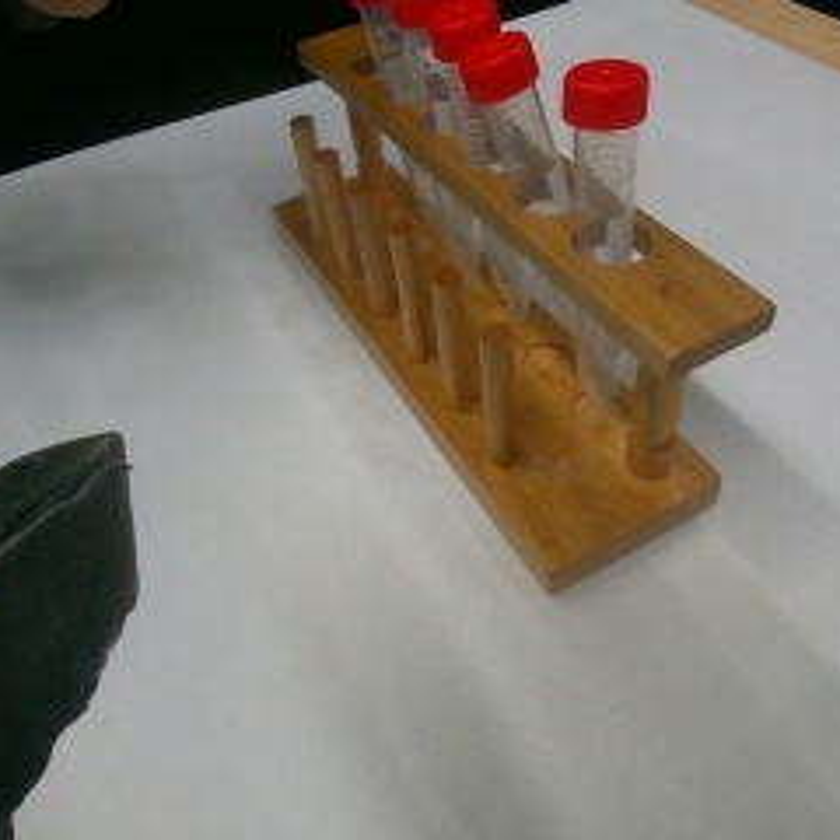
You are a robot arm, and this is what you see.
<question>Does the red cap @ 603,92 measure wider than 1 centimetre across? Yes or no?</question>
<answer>yes</answer>
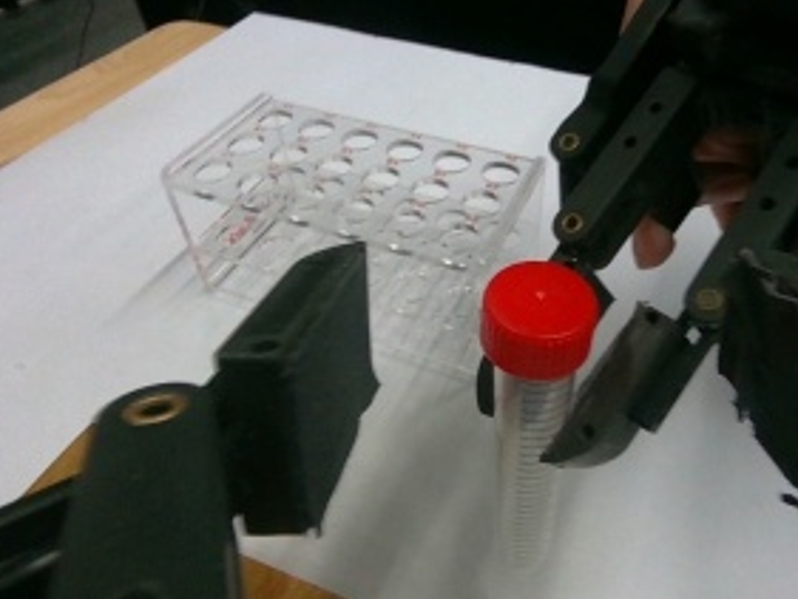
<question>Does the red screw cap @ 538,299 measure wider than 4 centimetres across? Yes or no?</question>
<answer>no</answer>
